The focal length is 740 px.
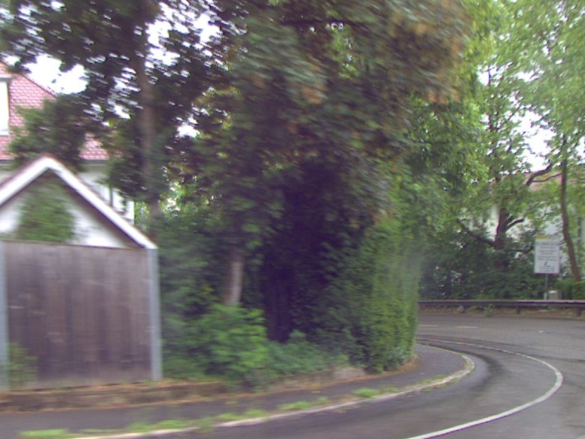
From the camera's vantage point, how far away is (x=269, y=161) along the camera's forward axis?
13.9 m

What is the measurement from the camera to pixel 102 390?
9.17m

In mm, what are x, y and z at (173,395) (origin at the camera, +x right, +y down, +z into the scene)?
(-1637, 2324, 9936)

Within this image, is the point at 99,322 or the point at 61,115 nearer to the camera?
the point at 99,322

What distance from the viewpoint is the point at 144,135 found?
37.0 feet

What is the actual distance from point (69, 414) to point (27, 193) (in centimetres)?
336

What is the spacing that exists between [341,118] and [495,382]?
20.2 feet

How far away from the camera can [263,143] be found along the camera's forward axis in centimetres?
1144

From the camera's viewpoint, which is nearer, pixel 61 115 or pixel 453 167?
pixel 61 115

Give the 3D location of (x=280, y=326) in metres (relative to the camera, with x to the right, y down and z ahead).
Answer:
(-0.27, 2.20, 15.87)

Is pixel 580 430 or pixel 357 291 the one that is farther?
pixel 357 291

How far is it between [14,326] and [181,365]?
2.89 meters

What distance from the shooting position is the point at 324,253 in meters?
14.2

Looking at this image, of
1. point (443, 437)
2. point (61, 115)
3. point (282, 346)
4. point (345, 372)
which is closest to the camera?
point (443, 437)

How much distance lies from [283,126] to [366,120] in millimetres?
1209

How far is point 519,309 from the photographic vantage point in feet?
131

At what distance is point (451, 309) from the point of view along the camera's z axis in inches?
1735

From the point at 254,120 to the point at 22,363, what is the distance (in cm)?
473

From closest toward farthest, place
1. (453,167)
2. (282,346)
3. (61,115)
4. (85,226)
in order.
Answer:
(85,226), (61,115), (282,346), (453,167)

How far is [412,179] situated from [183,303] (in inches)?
375

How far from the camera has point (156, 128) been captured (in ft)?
43.4

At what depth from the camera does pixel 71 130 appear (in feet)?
39.7

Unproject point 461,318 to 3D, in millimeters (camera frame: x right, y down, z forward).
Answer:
(8162, 4775, 37829)
